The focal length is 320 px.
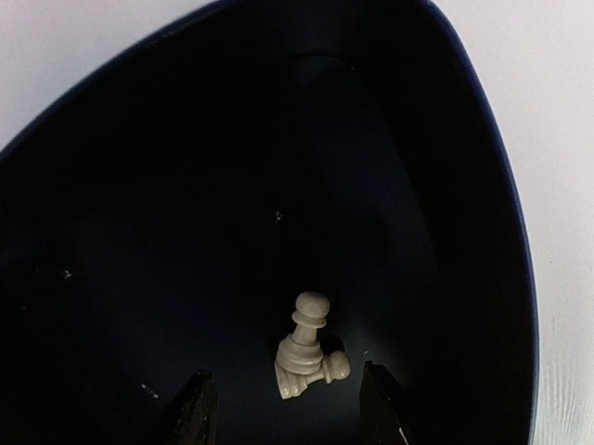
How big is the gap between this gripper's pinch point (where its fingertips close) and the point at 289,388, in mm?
14

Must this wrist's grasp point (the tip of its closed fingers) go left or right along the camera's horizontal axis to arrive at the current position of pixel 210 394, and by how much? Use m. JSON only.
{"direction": "left", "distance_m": 0.024}

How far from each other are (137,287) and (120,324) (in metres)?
0.02

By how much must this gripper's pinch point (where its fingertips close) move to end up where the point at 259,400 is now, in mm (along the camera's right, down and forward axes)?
(-12, 23, 27)

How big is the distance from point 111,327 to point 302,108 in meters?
0.11

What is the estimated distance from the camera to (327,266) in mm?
108

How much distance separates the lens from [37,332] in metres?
0.12

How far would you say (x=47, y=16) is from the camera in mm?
89

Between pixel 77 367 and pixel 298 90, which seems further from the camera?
pixel 77 367

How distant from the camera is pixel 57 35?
9.1 cm

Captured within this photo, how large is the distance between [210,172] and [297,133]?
3.1 centimetres

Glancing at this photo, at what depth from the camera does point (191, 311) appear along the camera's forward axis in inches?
4.39

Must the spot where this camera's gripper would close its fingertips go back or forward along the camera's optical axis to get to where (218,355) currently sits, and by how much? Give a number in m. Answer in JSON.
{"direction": "forward", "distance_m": 0.022}

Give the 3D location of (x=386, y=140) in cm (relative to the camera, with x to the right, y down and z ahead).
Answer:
(3.1, -2.7, 9.7)

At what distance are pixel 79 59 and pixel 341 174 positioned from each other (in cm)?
11.0

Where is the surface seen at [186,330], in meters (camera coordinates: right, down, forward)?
(-0.040, 0.041, 0.113)

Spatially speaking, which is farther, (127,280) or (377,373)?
(127,280)

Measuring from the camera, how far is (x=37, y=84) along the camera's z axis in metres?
0.10

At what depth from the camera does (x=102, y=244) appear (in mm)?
106

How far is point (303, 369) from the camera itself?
104 millimetres

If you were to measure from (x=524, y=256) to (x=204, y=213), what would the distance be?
9.2cm

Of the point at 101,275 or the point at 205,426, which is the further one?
the point at 101,275

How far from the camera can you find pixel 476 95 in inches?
1.78

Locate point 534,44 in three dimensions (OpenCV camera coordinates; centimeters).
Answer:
(10.3, -7.6, 9.3)
